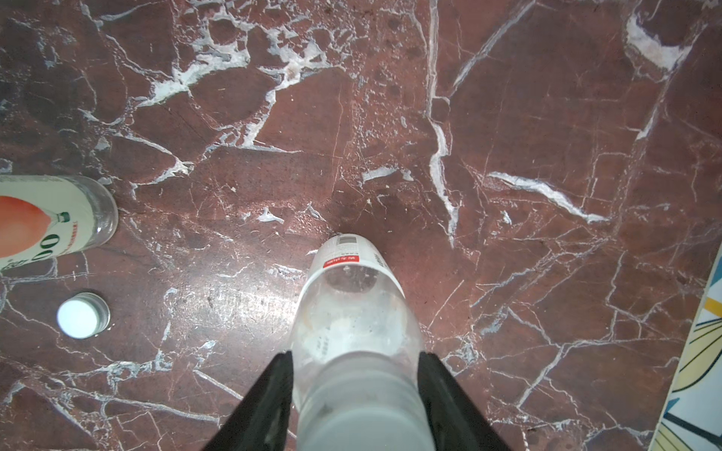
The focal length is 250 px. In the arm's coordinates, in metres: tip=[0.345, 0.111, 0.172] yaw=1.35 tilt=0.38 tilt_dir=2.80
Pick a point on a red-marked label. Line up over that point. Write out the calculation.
Red-marked label: pixel (344, 259)
Spot straight below the gripper: (356, 366)
Gap right in the image ~ -0.004 m
Gap up in the image ~ 0.023 m
Image right, in the arm's axes = (cos(yaw), sin(yaw)) = (cos(1.35), sin(1.35)) = (0.219, 0.976)
Image up, in the arm's axes = (-sin(yaw), cos(yaw)) = (-0.976, 0.219)
Move = gap right * image right + gap up * image up = -0.004 * (0.219, 0.976) + 0.023 * (-0.976, 0.219) = (-0.023, 0.001) m
New position = tip + move = (0.345, 0.111) + (-0.023, 0.001) = (0.322, 0.112) m
Distance to move = sqrt((-0.023)**2 + 0.001**2) = 0.023 m
Lined up already (within 0.02 m)? 0.023 >= 0.02, so no
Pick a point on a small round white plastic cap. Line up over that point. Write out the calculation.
Small round white plastic cap: pixel (79, 318)
Spot straight below the gripper: (356, 366)
Gap right in the image ~ -0.263 m
Gap up in the image ~ -0.051 m (as if seen from straight overhead; perspective puts the point's pixel above the landing spot)
Image right, in the arm's axes = (cos(yaw), sin(yaw)) = (cos(1.35), sin(1.35)) = (0.219, 0.976)
Image up, in the arm's axes = (-sin(yaw), cos(yaw)) = (-0.976, 0.219)
Move = gap right * image right + gap up * image up = -0.263 * (0.219, 0.976) + (-0.051) * (-0.976, 0.219) = (-0.008, -0.268) m
New position = tip + move = (0.345, 0.111) + (-0.008, -0.268) = (0.337, -0.157) m
Distance to move = sqrt((-0.008)**2 + (-0.268)**2) = 0.268 m
Lined up already (within 0.02 m)? 0.268 >= 0.02, so no
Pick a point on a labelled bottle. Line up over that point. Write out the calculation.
Labelled bottle: pixel (58, 213)
Spot straight below the gripper: (356, 366)
Gap right in the image ~ -0.224 m
Gap up in the image ~ 0.047 m
Image right, in the arm's axes = (cos(yaw), sin(yaw)) = (cos(1.35), sin(1.35)) = (0.219, 0.976)
Image up, in the arm's axes = (-sin(yaw), cos(yaw)) = (-0.976, 0.219)
Move = gap right * image right + gap up * image up = -0.224 * (0.219, 0.976) + 0.047 * (-0.976, 0.219) = (-0.095, -0.208) m
New position = tip + move = (0.345, 0.111) + (-0.095, -0.208) = (0.250, -0.097) m
Distance to move = sqrt((-0.095)**2 + (-0.208)**2) = 0.229 m
Lined up already (within 0.02 m)? 0.229 >= 0.02, so no
